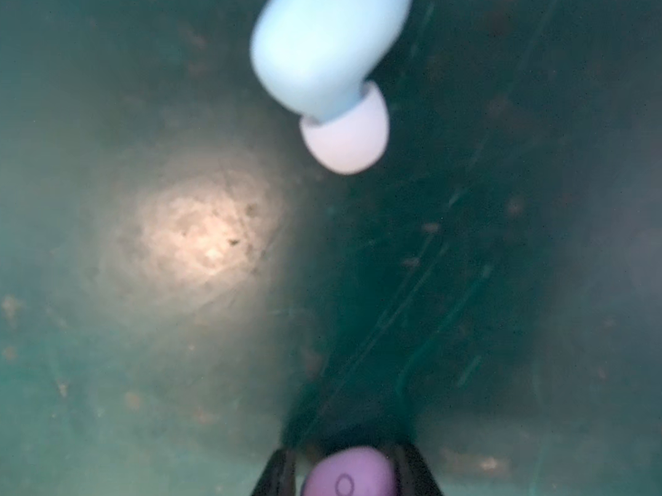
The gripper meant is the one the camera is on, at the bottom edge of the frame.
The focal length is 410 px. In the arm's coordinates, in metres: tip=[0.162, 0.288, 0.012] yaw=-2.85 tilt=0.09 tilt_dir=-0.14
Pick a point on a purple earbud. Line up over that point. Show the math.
Purple earbud: pixel (346, 489)
Where the gripper would land: (358, 477)
Offset right in the picture ≈ -0.002 m
Offset up in the picture ≈ 0.007 m (measured parallel to the ground, though from here the point appears below the landing spot)
Picture right, in the arm's axes = (cos(yaw), sin(yaw)) = (cos(-2.85), sin(-2.85)) = (-0.958, -0.287)
Picture up, in the arm's axes = (-sin(yaw), cos(yaw)) = (0.287, -0.958)
Move = offset right · picture right + offset up · picture up = -0.002 · (-0.958, -0.287) + 0.007 · (0.287, -0.958) = (0.004, -0.006) m
New position = tip + move = (0.162, 0.288) + (0.004, -0.006) = (0.166, 0.282) m
Distance to move = √(0.004² + (-0.006)²) = 0.007 m
Already lined up (within 0.02 m)? 0.007 < 0.02, so yes
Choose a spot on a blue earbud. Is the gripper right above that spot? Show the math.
Blue earbud: pixel (330, 34)
Where the gripper would land: (358, 477)
Offset right in the picture ≈ -0.005 m
Offset up in the picture ≈ 0.086 m
Picture right, in the arm's axes = (cos(yaw), sin(yaw)) = (cos(-2.85), sin(-2.85)) = (-0.958, -0.287)
Picture up, in the arm's axes = (-sin(yaw), cos(yaw)) = (0.287, -0.958)
Move = offset right · picture right + offset up · picture up = -0.005 · (-0.958, -0.287) + 0.086 · (0.287, -0.958) = (0.029, -0.081) m
New position = tip + move = (0.162, 0.288) + (0.029, -0.081) = (0.191, 0.207) m
Distance to move = √(0.029² + (-0.081)²) = 0.086 m
Lined up (within 0.02 m)? 0.086 ≥ 0.02, so no
